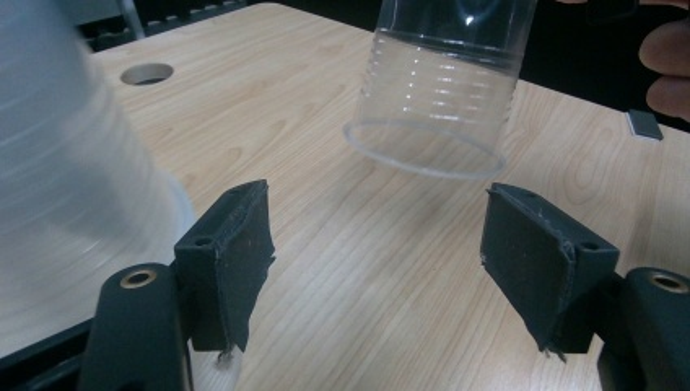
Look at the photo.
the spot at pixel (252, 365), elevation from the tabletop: 0.000 m
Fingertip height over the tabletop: 0.085 m
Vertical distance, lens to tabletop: 0.170 m
